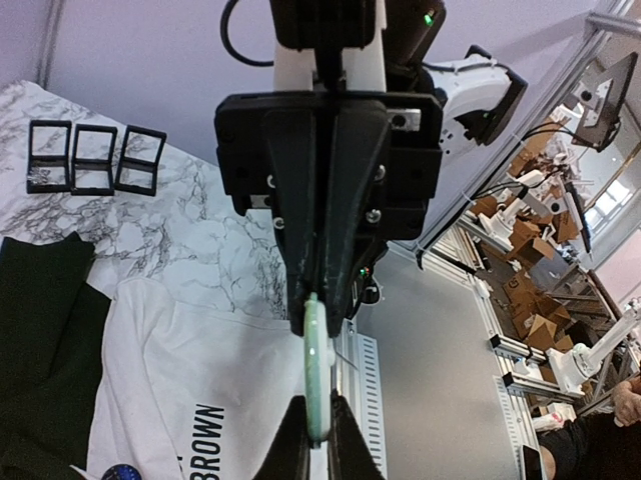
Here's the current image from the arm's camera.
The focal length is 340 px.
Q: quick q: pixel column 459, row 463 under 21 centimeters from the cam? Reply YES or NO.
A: NO
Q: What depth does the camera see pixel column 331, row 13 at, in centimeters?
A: Around 9.6 centimeters
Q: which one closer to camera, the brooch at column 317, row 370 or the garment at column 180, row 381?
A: The brooch
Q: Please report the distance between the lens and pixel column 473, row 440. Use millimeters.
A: Around 478 millimeters
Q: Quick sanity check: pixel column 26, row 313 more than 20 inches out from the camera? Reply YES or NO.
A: NO
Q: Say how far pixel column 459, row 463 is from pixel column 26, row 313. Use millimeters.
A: Around 623 millimeters
